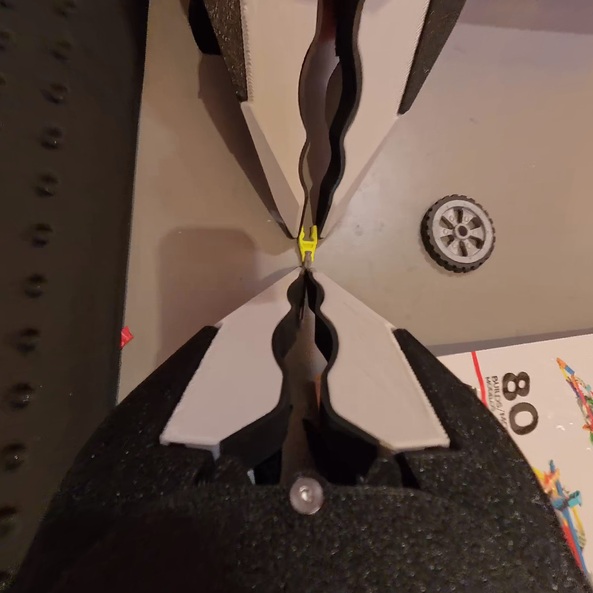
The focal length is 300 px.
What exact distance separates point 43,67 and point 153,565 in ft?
0.635

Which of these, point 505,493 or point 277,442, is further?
point 277,442

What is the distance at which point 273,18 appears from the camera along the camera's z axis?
99 millimetres

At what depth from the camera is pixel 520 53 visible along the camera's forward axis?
0.207 m

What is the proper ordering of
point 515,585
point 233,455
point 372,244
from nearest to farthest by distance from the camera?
point 515,585 → point 233,455 → point 372,244

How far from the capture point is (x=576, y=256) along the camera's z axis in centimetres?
18.8

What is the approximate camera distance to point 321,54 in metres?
0.185

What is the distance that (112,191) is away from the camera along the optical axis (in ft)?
0.477

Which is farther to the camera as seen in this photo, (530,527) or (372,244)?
(372,244)

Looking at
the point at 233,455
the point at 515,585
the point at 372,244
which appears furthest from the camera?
the point at 372,244

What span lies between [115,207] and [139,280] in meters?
0.035

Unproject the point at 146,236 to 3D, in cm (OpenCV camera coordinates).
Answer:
(-7.5, -3.0, 15.5)

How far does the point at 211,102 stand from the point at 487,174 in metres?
0.172

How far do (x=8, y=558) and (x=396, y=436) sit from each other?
14.9 cm

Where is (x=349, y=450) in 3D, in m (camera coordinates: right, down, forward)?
(0.013, 0.037, 0.071)

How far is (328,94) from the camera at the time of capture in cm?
16.0

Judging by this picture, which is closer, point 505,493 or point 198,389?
point 505,493

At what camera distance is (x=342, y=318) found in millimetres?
100

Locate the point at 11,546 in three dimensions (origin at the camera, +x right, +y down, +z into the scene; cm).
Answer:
(-10.3, 9.1, 11.2)

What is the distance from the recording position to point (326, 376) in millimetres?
79

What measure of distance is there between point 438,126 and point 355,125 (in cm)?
10.1

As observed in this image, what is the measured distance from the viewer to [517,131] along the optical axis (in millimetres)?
197

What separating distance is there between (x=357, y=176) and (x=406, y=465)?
11.7 centimetres
